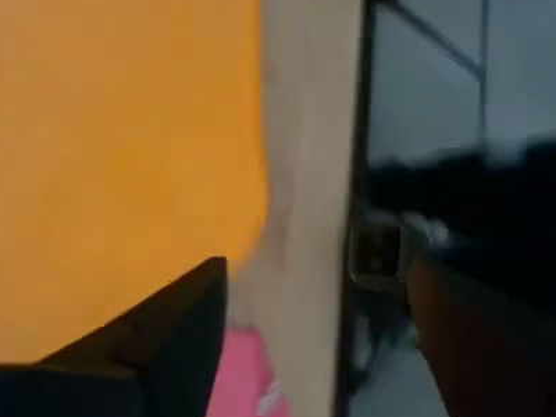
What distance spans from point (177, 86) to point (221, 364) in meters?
0.159

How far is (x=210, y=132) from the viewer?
0.269m

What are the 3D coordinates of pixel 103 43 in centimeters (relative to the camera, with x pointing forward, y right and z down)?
(23.0, -9.0, -8.4)

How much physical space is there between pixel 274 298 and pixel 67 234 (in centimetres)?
13.3

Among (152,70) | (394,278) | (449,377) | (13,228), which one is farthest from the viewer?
(394,278)

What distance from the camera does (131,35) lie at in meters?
0.240

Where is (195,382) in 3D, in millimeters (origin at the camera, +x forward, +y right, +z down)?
(82, -15, 32)

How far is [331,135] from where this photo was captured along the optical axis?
0.336m

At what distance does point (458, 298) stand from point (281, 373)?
9.10 inches

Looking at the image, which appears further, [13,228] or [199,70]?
[199,70]

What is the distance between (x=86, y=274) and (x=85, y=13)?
0.130 m

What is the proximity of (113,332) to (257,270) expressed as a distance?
221mm

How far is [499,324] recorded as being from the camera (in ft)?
0.234

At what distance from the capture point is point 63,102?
0.217 m

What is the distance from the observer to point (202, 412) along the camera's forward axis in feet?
0.288

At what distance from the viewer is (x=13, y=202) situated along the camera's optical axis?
201mm

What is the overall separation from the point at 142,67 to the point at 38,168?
7.7cm

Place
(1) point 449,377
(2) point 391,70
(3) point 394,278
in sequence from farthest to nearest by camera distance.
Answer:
(2) point 391,70 → (3) point 394,278 → (1) point 449,377

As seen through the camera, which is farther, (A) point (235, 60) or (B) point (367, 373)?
(B) point (367, 373)

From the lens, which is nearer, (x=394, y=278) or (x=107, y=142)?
(x=107, y=142)

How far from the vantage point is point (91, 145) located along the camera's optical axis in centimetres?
22.4

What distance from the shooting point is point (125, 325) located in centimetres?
6.8

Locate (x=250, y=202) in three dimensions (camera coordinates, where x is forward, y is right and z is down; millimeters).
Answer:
(285, -17, -4)
